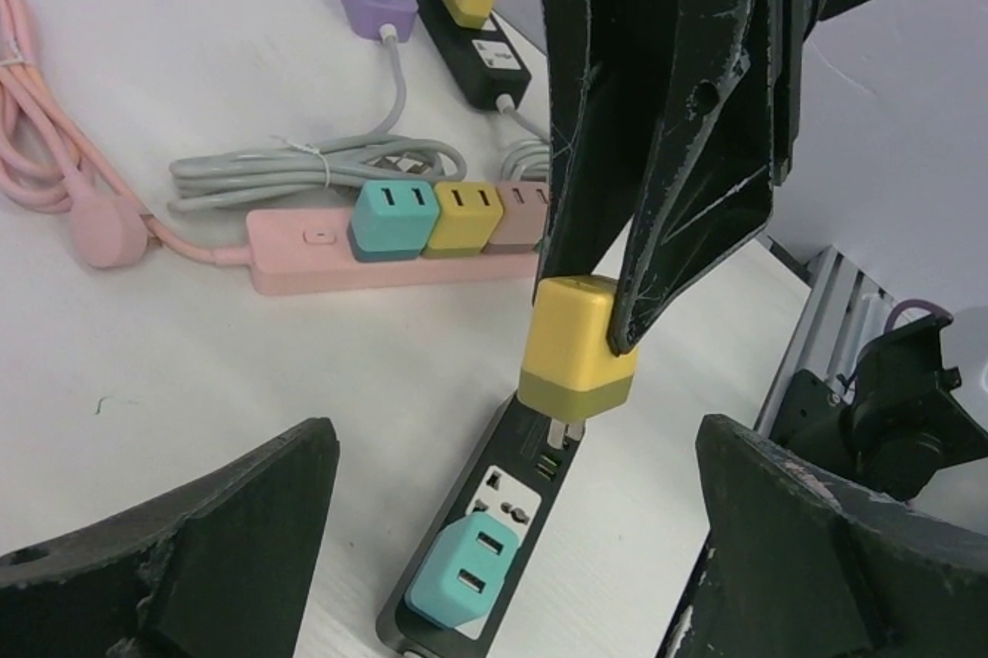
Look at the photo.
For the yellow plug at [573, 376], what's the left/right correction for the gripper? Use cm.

Looks like 2 centimetres to the right.

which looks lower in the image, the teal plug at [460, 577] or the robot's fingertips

The teal plug at [460, 577] is lower in the image.

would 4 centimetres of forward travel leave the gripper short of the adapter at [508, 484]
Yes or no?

yes

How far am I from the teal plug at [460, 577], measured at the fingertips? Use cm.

That's about 14 centimetres.

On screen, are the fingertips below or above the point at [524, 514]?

In the frame, the fingertips are above the point at [524, 514].

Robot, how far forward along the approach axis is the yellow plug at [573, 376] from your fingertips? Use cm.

Looks like 4 centimetres.

